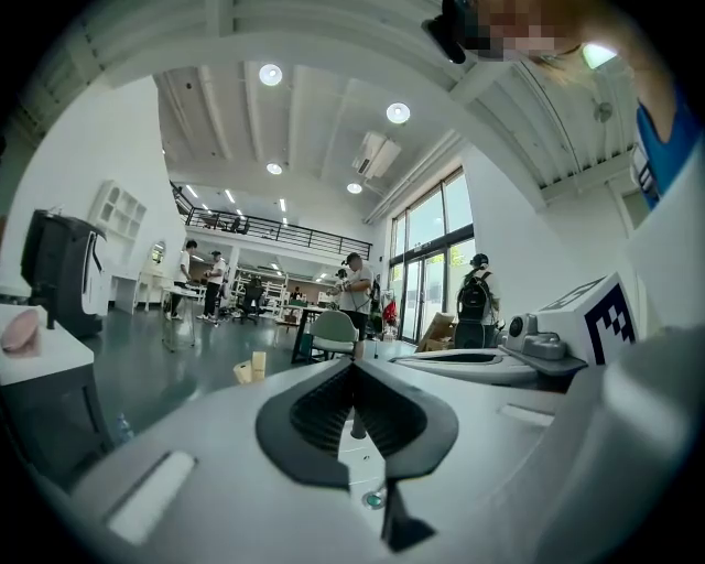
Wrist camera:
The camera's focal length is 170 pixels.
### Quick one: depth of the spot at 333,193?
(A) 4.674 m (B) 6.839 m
B

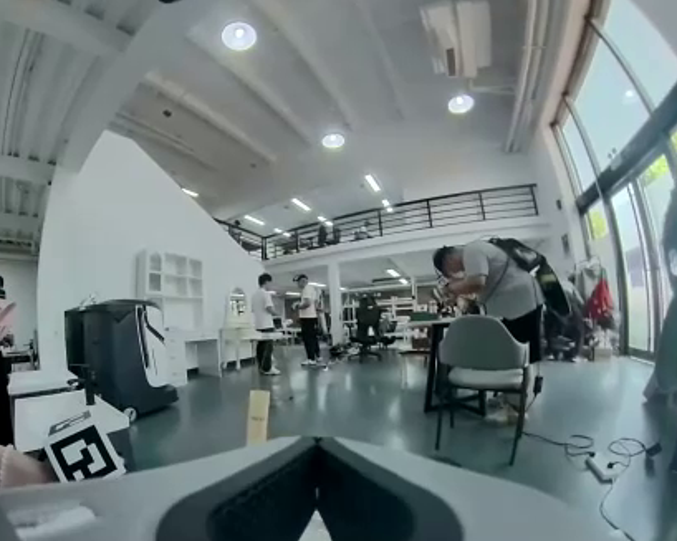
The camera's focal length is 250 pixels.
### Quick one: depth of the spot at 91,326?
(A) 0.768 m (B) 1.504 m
B

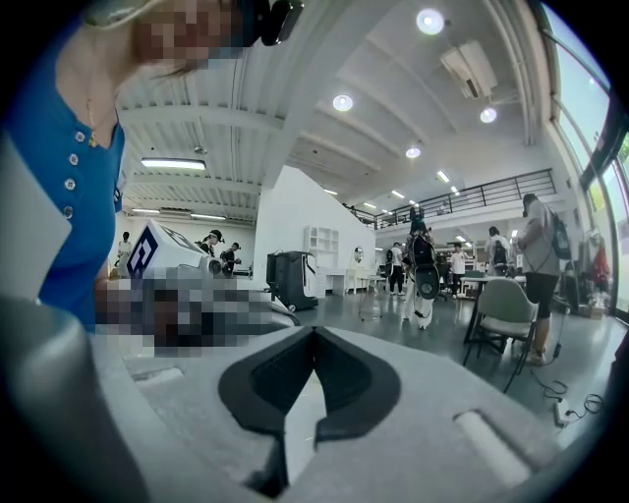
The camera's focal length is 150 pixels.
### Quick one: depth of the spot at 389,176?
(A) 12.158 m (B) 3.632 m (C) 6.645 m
C

